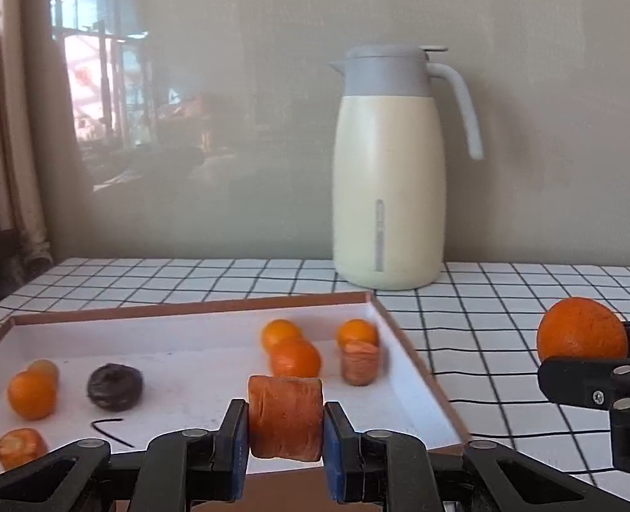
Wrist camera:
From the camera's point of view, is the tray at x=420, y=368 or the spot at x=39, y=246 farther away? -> spot at x=39, y=246
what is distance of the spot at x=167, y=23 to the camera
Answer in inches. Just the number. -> 24.3
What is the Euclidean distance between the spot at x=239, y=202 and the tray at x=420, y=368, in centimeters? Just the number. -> 44.3
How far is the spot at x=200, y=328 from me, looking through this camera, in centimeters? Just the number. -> 40.2
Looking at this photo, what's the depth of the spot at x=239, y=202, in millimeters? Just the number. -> 682
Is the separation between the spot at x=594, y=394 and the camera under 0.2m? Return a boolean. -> true
